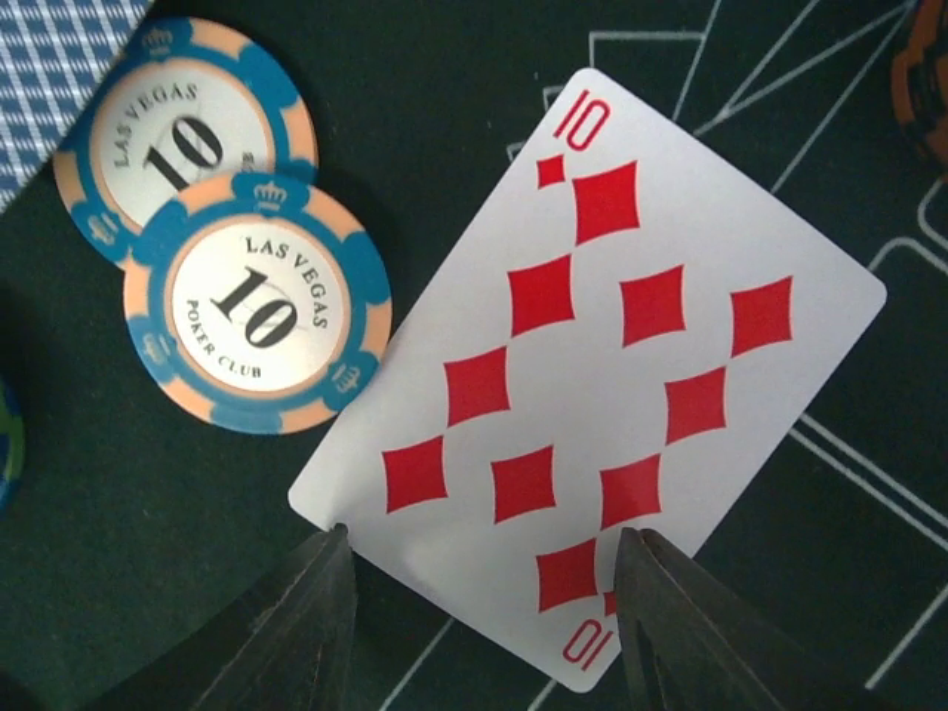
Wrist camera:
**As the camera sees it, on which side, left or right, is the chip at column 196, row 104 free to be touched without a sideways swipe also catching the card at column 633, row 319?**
Left

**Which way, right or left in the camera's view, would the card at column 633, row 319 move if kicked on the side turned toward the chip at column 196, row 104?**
Right

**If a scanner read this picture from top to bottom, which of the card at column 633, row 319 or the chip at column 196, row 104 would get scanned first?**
The chip

